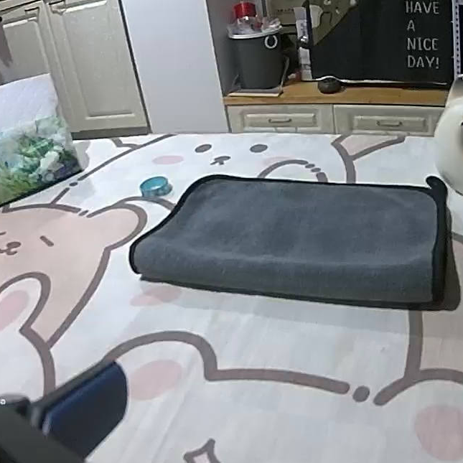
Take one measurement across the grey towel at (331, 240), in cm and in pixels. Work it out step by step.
Physical span ≈ 30.6 cm
Opposite edges: (138, 239), (448, 241)
Apparent span = √((448 − 138)² + (241 − 239)²) = 310 px
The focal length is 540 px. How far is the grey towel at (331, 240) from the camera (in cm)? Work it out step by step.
Depth = focal length × physical span ÷ apparent span = 540 × 30.6 ÷ 310 = 53.3 cm
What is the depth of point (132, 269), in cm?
51.8
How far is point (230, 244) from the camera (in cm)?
53.5
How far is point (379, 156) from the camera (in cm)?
67.9
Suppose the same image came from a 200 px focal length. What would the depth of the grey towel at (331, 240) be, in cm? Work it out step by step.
Depth = focal length × physical span ÷ apparent span = 200 × 30.6 ÷ 310 = 19.7 cm
